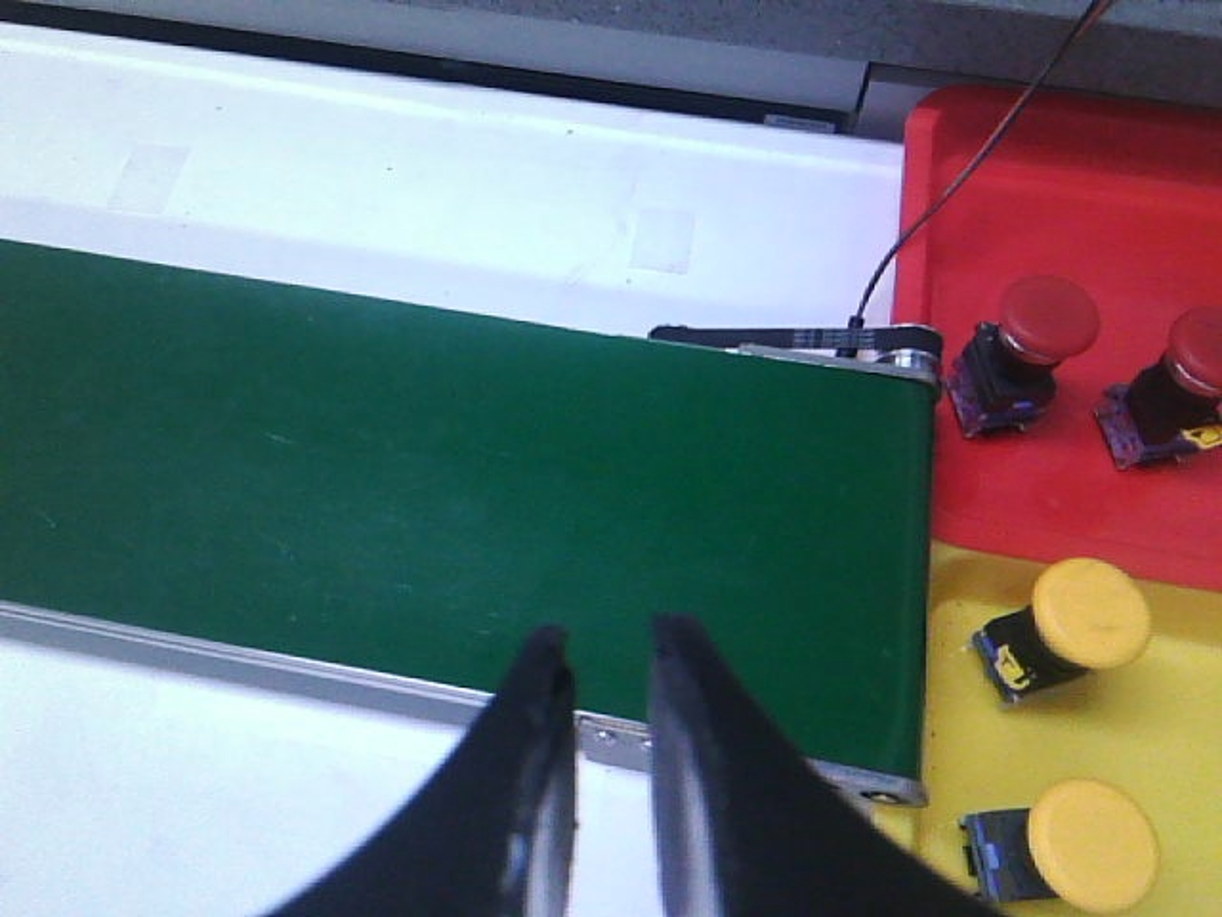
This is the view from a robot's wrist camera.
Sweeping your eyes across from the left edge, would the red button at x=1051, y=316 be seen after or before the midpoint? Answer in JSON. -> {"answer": "after"}
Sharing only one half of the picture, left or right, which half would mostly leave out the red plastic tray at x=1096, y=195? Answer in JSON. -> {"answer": "left"}
